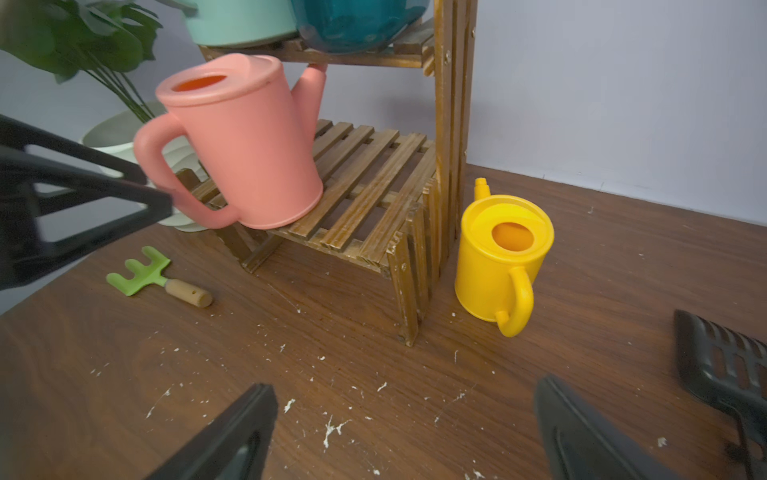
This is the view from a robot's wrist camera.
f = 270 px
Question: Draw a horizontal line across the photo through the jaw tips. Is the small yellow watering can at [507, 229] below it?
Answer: no

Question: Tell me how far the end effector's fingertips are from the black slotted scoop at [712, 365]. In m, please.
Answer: ~0.346 meters

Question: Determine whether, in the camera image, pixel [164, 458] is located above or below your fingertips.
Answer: below

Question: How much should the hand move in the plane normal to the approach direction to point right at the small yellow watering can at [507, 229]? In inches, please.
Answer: 4.7 inches to the right, 1.2 inches down

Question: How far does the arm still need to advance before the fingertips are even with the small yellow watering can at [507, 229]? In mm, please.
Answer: ~206 millimeters

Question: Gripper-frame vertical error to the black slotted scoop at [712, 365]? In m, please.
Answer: 0.125 meters down

